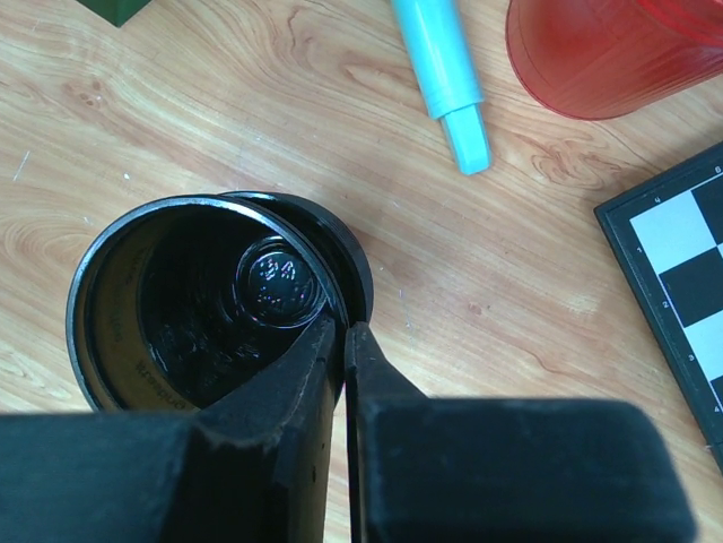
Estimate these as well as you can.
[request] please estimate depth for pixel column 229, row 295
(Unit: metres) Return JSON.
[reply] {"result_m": 0.218}
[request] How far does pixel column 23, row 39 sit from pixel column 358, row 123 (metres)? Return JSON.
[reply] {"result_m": 0.219}
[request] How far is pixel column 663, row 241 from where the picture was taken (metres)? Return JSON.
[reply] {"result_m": 0.273}
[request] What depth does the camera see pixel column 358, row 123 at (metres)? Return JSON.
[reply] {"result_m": 0.295}
